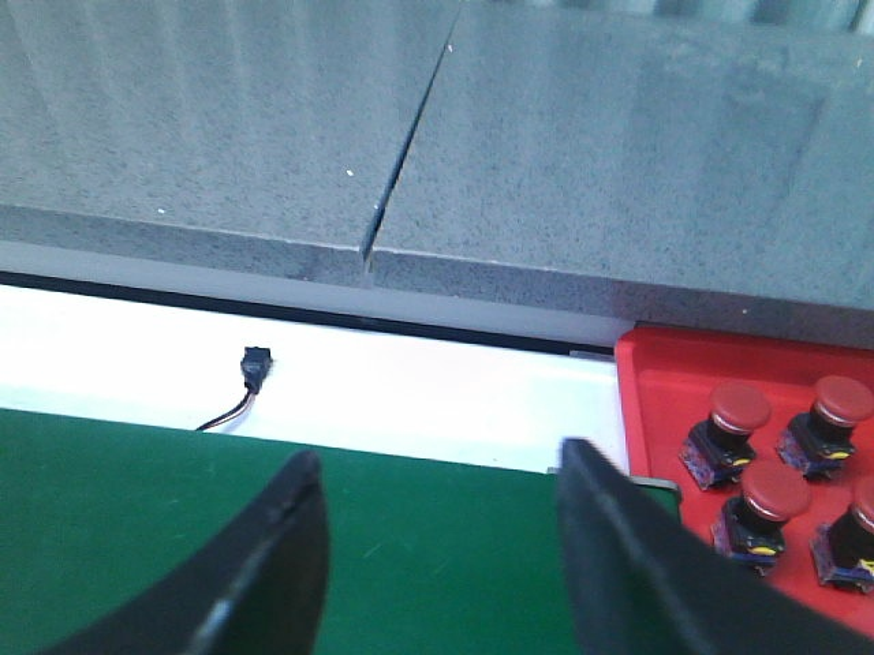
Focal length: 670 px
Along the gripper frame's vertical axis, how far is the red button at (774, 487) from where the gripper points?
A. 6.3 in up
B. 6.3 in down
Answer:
B.
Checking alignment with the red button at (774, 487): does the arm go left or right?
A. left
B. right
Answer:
B.
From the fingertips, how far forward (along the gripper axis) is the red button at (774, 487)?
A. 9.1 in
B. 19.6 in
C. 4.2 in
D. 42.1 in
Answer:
A.
